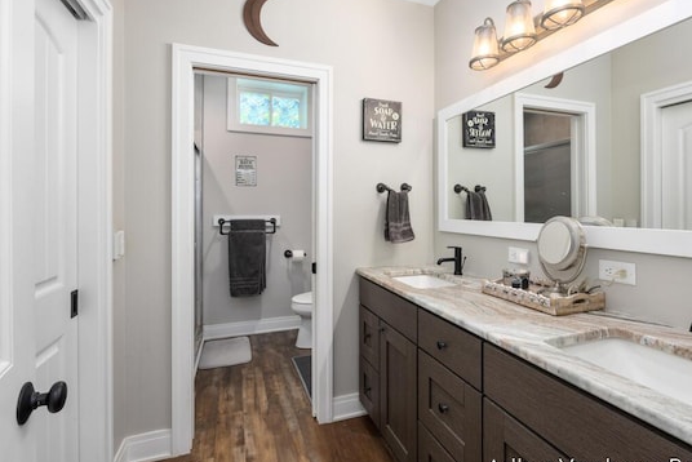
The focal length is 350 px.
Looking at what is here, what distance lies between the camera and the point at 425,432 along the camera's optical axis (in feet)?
4.67

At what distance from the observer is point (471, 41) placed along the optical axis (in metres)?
1.94

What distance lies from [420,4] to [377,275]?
1805mm

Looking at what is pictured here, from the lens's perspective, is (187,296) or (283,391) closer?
(187,296)

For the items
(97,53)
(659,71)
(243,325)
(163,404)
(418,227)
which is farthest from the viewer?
(243,325)

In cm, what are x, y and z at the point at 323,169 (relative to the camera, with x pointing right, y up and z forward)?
(-13, 36, 203)

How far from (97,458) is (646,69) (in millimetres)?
2480

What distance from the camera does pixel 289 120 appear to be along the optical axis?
11.9 ft

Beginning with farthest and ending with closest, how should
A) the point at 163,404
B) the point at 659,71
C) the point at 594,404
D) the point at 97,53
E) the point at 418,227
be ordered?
the point at 418,227
the point at 163,404
the point at 97,53
the point at 659,71
the point at 594,404

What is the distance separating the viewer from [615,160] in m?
1.26

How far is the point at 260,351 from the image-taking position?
3.10 m

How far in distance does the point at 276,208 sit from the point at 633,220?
2887mm

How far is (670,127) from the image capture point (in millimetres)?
1092

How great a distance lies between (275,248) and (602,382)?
310cm

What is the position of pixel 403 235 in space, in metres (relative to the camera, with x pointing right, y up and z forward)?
(0.36, -0.02, 2.14)

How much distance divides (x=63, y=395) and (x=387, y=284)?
1280 mm

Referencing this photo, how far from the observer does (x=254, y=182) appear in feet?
11.3

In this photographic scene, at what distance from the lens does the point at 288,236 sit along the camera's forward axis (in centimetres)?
359

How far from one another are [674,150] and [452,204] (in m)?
1.12

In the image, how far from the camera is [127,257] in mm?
1738

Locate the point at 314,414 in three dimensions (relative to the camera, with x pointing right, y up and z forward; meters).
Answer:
(-0.19, -1.11, 2.15)

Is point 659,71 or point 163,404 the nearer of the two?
point 659,71
